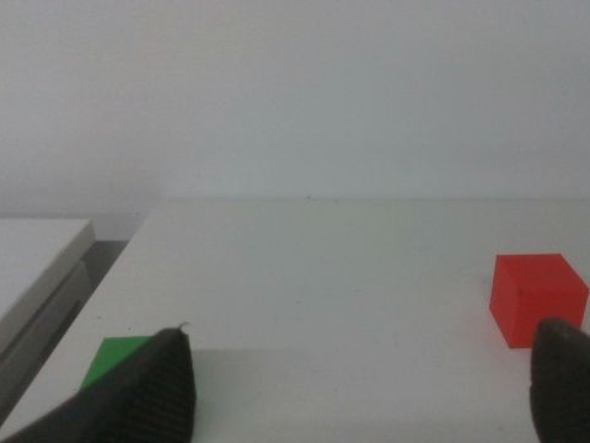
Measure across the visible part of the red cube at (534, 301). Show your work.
Real size ~ 7.5 cm
Endpoints: (489, 301), (586, 301)
Apparent size = 586 - 489 = 97 px
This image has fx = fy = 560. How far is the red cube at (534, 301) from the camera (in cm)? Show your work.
Distance from the camera = focal length * real size / apparent size = 560 * 7.5 / 97 = 43.3 cm
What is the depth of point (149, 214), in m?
0.63
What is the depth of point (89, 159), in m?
0.65
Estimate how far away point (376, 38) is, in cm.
58.4
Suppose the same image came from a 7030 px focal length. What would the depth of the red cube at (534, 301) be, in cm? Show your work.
Distance from the camera = focal length * real size / apparent size = 7030 * 7.5 / 97 = 543.6 cm
